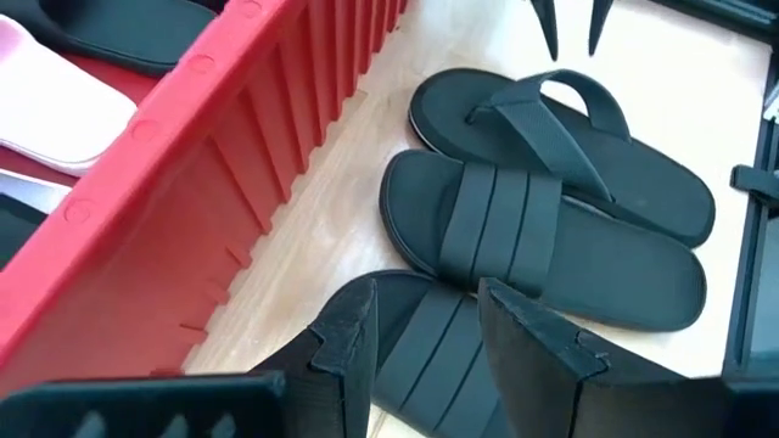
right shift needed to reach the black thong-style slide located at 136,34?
No
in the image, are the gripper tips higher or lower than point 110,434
Higher
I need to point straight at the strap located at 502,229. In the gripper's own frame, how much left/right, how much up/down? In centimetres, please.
6.7 cm to the right and 4.5 cm down
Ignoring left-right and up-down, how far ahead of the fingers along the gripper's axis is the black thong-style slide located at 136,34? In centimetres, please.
Approx. 28.3 cm
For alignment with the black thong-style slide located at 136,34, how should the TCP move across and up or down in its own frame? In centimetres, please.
23.7 cm to the left and 9.4 cm up
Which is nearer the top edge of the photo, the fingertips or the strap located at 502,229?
The strap located at 502,229
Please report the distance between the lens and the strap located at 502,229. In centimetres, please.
Approx. 28.0 cm
